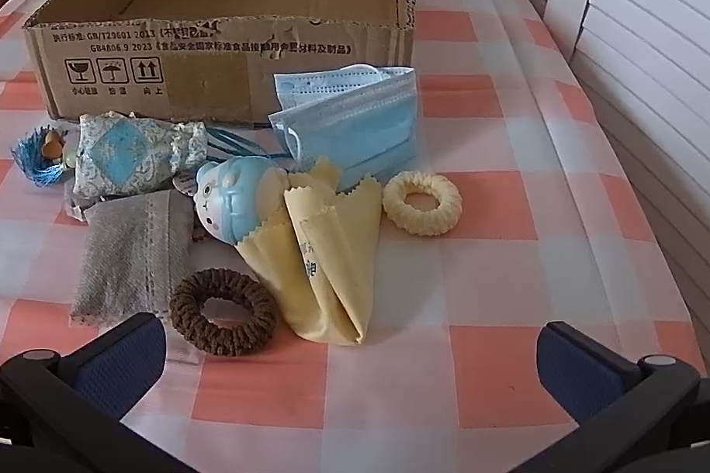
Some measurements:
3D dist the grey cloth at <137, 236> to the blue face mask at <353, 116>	5.2 inches.
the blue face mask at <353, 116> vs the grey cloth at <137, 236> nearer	The grey cloth.
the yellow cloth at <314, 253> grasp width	2.6 inches.
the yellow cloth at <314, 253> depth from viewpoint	10.1 inches.
